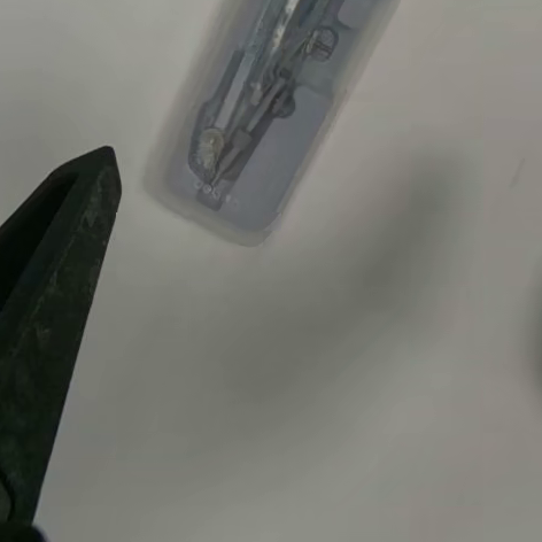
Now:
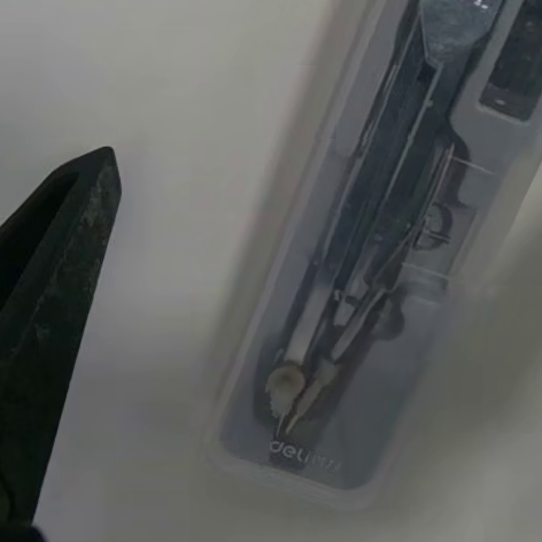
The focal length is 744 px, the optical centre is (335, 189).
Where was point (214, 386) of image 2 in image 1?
[171, 155]
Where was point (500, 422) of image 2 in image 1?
[371, 207]
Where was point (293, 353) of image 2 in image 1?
[219, 121]
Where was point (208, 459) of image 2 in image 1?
[163, 212]
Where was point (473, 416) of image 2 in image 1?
[352, 200]
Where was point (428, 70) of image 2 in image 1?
out of view
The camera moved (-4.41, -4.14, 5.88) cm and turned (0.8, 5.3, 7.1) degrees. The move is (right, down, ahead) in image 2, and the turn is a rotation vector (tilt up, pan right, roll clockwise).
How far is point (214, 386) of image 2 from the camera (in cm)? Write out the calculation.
Match in image 1: (171, 155)
Lens distortion: small
Corrected for the turn = (171, 155) rotated by (-0.8, -5.3, -7.1) degrees = (95, 190)
Disparity in y = 190 − 386 = -196 px
Pixels from centre = 190 − 189 = 1 px
Depth = (focal length × move down − pixels from centre × move ahead) ÷ disparity = (744 × (-4.14) − 1 × 5.88) ÷ (-196) = (-3080.16 − 5.88) ÷ (-196) = -3086.04 ÷ (-196) = 15.7 cm
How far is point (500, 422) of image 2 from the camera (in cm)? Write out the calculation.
Match in image 1: (371, 207)
Lens distortion: small
Corrected for the turn = (371, 207) rotated by (-0.8, -5.3, -7.1) degrees = (305, 217)
Disparity in y = 217 − 422 = -205 px
Pixels from centre = 217 − 189 = 28 px
Depth = (focal length × move down − pixels from centre × move ahead) ÷ disparity = (744 × (-4.14) − 28 × 5.88) ÷ (-205) = (-3080.16 − 164.64) ÷ (-205) = -3244.8 ÷ (-205) = 15.8 cm
